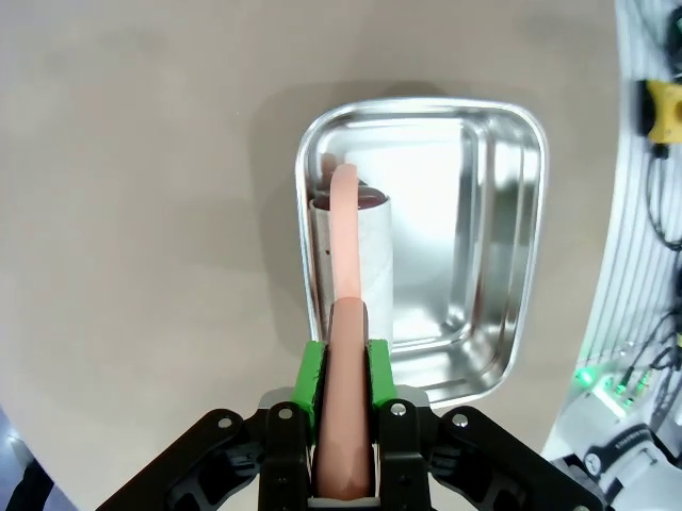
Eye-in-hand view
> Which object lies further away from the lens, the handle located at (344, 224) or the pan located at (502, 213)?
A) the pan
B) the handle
A)
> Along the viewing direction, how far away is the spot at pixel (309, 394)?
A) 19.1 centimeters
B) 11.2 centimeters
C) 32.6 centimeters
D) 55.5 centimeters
B)
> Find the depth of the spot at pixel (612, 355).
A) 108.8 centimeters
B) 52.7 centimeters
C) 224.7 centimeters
B)
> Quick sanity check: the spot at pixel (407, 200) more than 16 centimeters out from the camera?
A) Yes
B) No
A)
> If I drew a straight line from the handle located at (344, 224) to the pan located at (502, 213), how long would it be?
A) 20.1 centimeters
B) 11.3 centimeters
B)
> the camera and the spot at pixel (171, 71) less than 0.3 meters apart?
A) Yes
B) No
A)
